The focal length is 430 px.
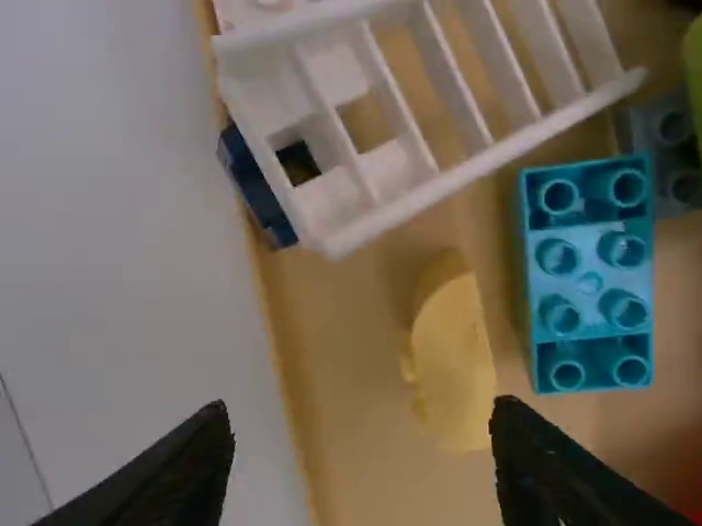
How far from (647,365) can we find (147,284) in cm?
16.6

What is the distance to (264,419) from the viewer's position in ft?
0.54

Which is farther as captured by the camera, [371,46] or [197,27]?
[197,27]

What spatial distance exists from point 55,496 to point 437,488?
165 mm

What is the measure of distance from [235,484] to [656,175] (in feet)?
0.60

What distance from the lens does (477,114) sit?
9.7 cm

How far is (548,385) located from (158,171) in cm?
14.6

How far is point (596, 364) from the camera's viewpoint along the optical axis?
0.408 ft

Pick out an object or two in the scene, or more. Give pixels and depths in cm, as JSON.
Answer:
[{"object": "blue studded block", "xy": [589, 275], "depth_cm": 11.9}, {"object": "white ladder-like rack", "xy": [399, 167], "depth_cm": 9.3}]

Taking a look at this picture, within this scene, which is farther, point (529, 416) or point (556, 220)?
point (556, 220)

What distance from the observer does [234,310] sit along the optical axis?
0.511 feet

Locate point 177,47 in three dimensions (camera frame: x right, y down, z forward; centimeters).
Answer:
(-6.0, -7.1, 13.8)

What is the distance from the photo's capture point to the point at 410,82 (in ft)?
0.42

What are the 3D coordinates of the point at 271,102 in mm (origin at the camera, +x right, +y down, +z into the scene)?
(-19, -34, 89)

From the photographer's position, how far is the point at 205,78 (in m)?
0.14

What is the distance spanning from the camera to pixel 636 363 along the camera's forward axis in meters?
0.12

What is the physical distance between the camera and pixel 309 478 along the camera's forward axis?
0.16 metres

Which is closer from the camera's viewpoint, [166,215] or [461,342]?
[461,342]
